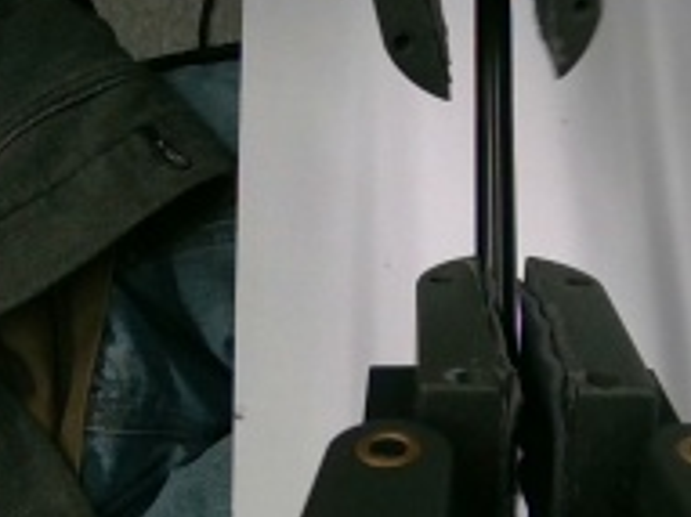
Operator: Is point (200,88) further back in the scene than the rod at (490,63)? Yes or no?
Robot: yes
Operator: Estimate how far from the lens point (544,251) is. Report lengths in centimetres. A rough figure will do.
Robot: 21cm
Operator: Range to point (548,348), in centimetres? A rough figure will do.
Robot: 8cm
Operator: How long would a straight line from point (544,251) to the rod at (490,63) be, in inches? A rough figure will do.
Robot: 5in
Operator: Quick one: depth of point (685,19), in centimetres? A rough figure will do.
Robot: 23cm
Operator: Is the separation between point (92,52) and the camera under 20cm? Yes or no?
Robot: no
